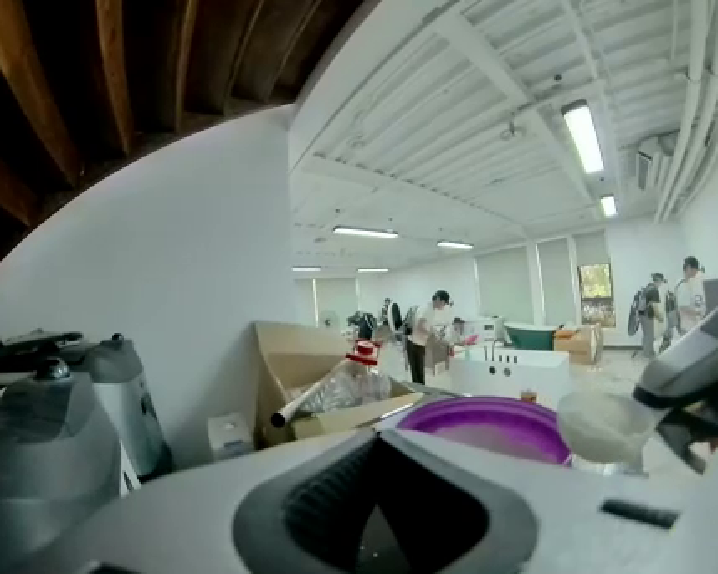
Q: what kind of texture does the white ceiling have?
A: ridged, with parallel lines
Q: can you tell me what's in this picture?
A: it's a wide-angle view of a bright white room with a few people in the background, and a cardboard box, a purple basin and other household items up close.
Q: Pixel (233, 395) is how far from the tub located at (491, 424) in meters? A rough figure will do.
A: ~1.3 metres.
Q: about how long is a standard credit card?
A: a standard credit card is about 8.6 centimeters long.
